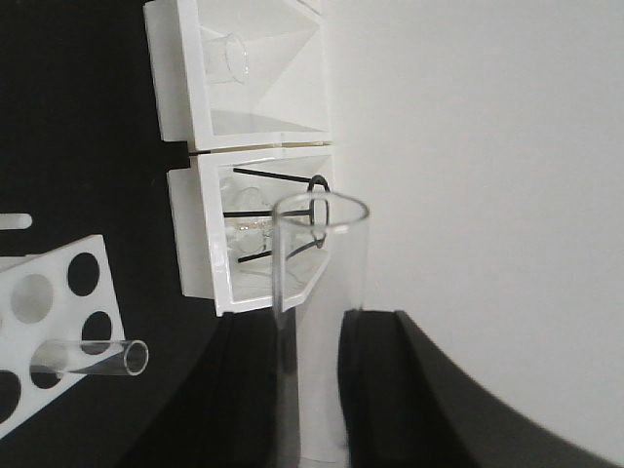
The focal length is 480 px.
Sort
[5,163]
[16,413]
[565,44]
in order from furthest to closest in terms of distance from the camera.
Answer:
1. [565,44]
2. [5,163]
3. [16,413]

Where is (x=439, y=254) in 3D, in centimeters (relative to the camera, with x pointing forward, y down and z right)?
(61.7, 4.9, 16.4)

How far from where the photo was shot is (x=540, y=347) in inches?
23.83

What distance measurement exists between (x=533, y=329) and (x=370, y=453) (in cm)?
60.4

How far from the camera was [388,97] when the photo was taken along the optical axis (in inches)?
23.59

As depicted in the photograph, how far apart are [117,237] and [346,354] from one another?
1.267ft

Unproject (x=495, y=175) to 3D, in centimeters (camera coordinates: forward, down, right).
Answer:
(58.3, -4.9, 22.3)

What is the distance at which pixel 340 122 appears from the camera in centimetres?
62.1

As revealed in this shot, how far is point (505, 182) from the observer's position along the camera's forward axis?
582 mm

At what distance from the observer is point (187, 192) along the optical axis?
445 mm

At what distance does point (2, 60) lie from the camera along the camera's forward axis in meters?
0.341

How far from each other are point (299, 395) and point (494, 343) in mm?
477

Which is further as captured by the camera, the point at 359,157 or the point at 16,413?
the point at 359,157

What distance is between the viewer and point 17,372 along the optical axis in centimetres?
22.9

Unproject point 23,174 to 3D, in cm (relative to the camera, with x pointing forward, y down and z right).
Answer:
(35.0, -3.1, -20.7)

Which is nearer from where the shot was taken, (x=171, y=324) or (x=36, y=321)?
(x=36, y=321)

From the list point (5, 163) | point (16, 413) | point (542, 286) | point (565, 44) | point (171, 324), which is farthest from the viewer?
point (542, 286)

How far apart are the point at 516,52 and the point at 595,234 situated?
0.759ft

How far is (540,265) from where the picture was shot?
58.8 centimetres

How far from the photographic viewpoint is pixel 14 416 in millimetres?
226

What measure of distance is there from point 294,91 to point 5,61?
0.346 meters

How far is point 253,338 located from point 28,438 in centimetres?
33.4

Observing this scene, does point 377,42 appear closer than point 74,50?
No
